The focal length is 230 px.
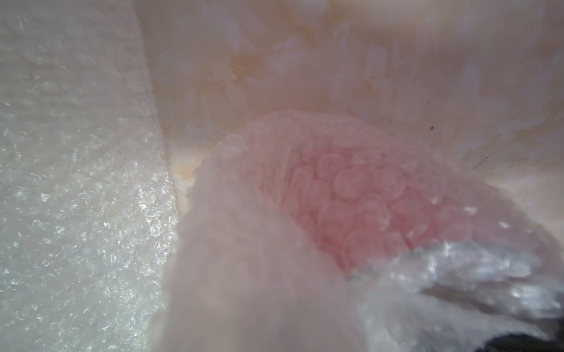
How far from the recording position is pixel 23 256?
130 mm

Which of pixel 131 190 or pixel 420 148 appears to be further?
pixel 420 148

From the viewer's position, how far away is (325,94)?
129mm

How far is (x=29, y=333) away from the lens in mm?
152

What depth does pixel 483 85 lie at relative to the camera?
0.477ft

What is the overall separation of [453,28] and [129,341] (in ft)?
0.960

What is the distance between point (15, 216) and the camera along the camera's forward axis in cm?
12.1

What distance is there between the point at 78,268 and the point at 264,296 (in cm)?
14.8

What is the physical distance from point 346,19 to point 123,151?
0.433 ft

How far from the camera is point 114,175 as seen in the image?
4.84 inches

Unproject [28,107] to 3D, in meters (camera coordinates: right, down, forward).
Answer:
(-0.117, -0.030, 0.103)

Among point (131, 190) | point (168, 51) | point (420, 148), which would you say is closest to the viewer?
point (168, 51)

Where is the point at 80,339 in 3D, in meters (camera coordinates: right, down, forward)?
(-0.146, 0.111, 0.163)

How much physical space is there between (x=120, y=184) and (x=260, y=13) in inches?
4.40

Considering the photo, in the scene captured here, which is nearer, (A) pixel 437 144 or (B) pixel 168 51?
(B) pixel 168 51

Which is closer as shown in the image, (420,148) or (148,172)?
(148,172)

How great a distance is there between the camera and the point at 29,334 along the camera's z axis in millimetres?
153

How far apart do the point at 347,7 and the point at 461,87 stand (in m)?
0.088

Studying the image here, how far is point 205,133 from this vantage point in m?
0.124

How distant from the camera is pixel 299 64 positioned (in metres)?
0.120

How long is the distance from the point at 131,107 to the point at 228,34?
0.191 ft

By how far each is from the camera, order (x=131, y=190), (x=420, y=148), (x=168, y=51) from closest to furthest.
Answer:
(x=168, y=51), (x=131, y=190), (x=420, y=148)

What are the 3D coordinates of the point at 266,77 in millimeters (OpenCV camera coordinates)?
(-8, -49, 119)
